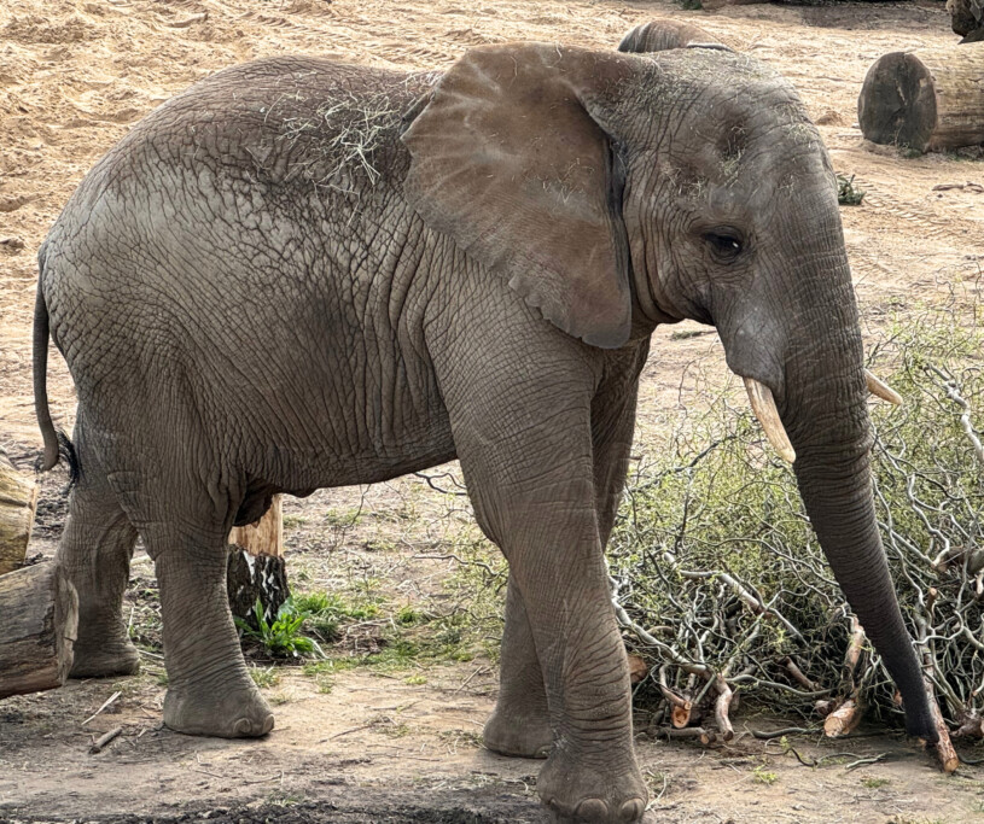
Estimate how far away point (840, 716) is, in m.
10.422
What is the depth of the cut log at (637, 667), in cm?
1103.1
